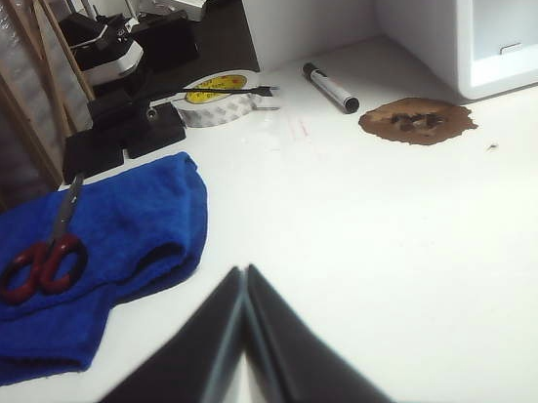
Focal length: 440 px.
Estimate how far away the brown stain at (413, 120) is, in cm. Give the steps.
True size ≈ 10.8 cm
Opposite edges: (362, 116), (476, 126)
Size in pixels = √((476 - 362)² + (126 - 116)²) = 114 px
Depth = focal length · true size / size in pixels = 440 · 10.8 / 114 = 41.7 cm
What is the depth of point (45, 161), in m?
2.248
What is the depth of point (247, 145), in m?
0.481
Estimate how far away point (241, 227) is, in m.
0.369
